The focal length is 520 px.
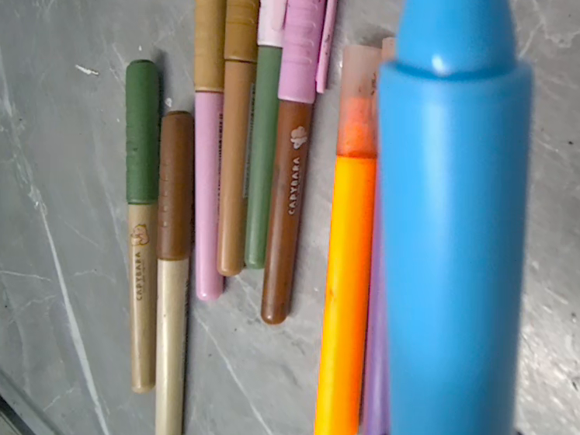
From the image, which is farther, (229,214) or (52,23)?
(52,23)

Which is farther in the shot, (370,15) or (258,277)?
(258,277)

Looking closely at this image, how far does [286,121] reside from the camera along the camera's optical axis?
19.8cm

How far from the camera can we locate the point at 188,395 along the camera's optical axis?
0.862 feet

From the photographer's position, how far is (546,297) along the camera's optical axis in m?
0.148

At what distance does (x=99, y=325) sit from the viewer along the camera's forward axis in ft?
0.994

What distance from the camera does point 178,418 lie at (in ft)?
0.859

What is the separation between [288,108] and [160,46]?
0.090 m

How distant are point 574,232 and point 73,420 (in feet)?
0.909

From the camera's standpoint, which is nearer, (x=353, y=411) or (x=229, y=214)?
(x=353, y=411)

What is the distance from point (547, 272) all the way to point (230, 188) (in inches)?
4.94

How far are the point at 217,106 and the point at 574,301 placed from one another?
0.498ft

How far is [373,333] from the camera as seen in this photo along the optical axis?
183 mm

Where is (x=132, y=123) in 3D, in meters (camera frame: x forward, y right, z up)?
(0.253, -0.064, 0.039)

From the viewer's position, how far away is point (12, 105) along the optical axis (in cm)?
34.2

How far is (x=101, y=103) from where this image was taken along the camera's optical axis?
28.9cm

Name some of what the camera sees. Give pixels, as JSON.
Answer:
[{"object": "uncapped blue pen", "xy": [456, 162]}]

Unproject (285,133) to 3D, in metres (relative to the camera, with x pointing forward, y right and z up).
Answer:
(0.199, 0.000, 0.029)
